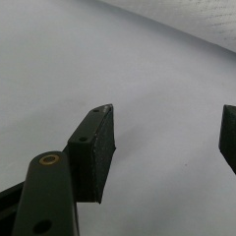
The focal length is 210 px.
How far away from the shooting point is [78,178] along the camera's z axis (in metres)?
0.077

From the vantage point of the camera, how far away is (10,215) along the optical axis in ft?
0.220

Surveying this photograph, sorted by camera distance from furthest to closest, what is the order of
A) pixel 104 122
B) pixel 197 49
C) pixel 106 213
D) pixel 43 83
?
pixel 197 49
pixel 43 83
pixel 106 213
pixel 104 122

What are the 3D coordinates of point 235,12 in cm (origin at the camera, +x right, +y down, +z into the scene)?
(8.8, -7.9, 14.8)

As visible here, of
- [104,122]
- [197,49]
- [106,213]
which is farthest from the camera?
[197,49]

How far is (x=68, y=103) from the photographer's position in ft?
0.473

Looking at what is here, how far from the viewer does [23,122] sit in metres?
0.137

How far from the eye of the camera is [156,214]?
0.127m

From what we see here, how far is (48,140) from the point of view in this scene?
0.444 ft

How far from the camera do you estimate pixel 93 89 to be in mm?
149

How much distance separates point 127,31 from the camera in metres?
0.170

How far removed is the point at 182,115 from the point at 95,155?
94 millimetres

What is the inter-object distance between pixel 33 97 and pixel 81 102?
0.029 metres

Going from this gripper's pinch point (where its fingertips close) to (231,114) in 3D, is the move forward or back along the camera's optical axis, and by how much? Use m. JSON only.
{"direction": "back", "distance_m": 0.022}

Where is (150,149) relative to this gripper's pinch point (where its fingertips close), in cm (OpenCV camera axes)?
(-0.3, 1.4, 3.0)

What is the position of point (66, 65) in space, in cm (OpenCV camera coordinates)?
(-3.5, -3.7, 15.3)

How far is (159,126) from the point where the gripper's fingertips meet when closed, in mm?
36

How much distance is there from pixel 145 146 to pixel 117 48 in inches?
3.03

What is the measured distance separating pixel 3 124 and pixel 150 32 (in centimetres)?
12.5

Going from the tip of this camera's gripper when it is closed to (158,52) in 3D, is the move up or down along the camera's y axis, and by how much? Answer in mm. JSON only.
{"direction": "up", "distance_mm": 58}

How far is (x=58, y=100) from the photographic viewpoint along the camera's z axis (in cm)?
14.4

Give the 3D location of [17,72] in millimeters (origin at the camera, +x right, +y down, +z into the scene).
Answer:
(-65, -30, 148)

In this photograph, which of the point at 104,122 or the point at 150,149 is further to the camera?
the point at 150,149

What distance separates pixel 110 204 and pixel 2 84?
0.101 m

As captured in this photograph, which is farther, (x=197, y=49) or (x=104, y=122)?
(x=197, y=49)

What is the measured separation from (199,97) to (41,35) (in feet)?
0.405
